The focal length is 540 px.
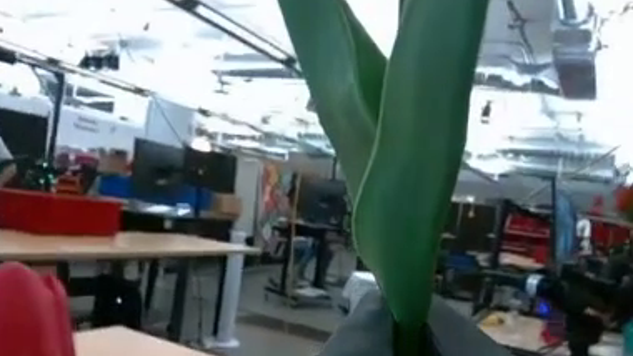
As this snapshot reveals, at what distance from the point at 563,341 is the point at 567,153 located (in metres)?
3.334

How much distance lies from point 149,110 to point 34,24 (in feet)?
4.250

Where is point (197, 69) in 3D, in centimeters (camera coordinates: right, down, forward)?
(-117.1, -107.1, 557.9)

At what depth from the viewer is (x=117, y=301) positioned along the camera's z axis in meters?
3.281

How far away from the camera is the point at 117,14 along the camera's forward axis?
544.2 centimetres

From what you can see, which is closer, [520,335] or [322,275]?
[520,335]

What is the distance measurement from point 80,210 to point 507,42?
3287mm

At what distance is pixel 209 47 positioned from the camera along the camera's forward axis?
5.549 metres

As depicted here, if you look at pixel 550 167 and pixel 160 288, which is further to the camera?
pixel 550 167

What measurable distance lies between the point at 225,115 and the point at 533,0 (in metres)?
3.069

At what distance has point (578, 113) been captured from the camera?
4.516 meters

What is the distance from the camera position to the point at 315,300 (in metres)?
5.462

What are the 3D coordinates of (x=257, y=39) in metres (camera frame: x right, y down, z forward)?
(-0.521, -1.242, 5.047)

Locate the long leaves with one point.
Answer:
(433, 107)

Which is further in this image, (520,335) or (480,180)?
(480,180)

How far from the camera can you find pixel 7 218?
2898 mm

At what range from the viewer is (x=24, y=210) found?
2.881m

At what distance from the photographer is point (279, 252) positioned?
5544 millimetres
